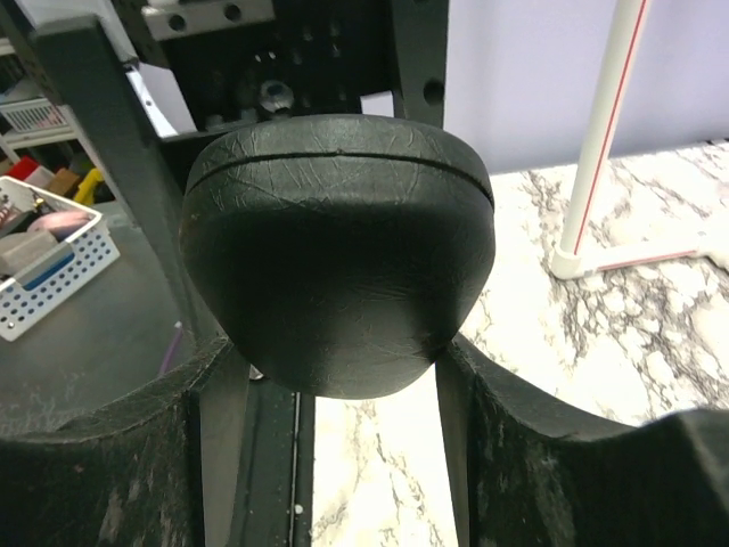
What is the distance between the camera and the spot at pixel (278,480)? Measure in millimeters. 438 millimeters
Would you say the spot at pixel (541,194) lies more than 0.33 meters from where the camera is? yes
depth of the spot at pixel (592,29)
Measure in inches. 24.9 inches
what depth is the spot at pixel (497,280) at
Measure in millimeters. 576 millimeters
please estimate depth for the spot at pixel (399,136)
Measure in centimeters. 8.8 centimeters
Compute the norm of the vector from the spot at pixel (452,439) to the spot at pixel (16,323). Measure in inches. 28.1 inches
